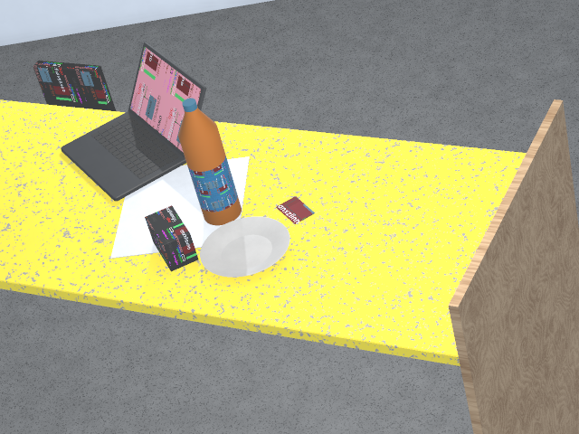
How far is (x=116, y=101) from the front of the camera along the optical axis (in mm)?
5516

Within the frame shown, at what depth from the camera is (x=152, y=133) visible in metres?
3.825

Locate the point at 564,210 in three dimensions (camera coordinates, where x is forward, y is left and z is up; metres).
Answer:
(3.447, -0.609, 0.015)

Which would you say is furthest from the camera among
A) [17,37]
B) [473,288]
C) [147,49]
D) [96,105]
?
[17,37]

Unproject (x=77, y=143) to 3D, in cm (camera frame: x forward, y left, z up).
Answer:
(386.1, 52.7, 18.3)

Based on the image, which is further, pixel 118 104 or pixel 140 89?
pixel 118 104

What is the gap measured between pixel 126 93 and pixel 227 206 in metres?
2.160

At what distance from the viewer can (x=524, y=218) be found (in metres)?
3.203

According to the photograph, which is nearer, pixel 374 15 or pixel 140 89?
pixel 140 89

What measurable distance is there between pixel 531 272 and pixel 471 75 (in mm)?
1981

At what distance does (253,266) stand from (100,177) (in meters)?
0.563

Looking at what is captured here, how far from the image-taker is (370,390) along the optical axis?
13.583 ft

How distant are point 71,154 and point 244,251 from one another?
0.657 metres

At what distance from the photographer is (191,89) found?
3.686m

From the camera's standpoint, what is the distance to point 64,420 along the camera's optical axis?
4.297 metres

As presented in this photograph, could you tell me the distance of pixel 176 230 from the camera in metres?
3.391

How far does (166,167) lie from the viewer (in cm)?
369.8
